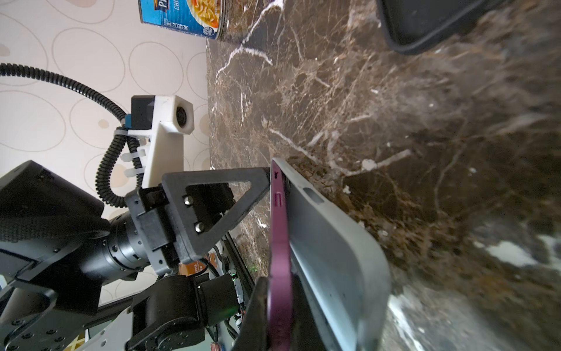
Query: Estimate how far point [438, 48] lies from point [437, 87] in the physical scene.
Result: 0.015m
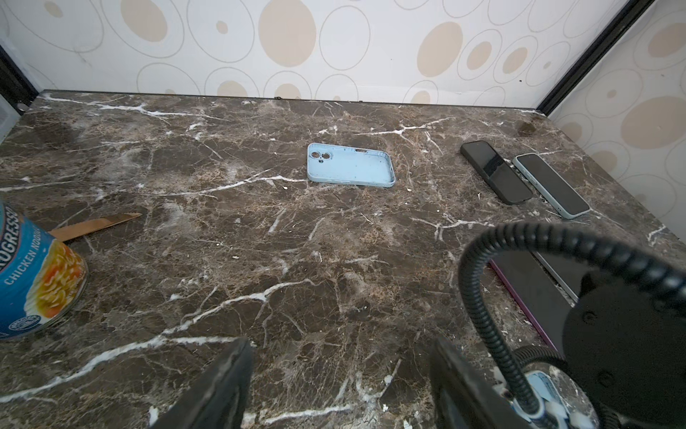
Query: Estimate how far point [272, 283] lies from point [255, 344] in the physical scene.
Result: 0.061m
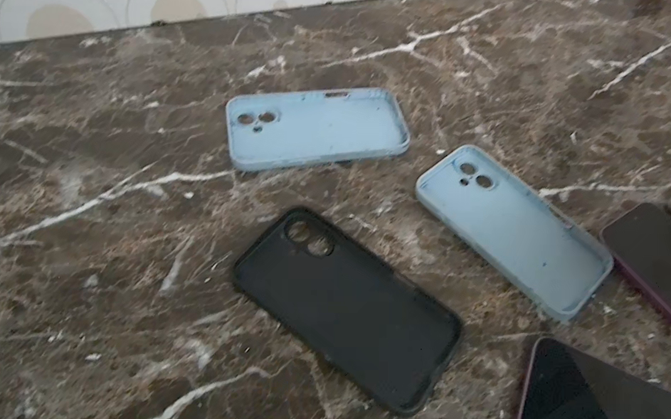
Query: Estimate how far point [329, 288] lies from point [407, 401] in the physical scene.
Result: 0.085m
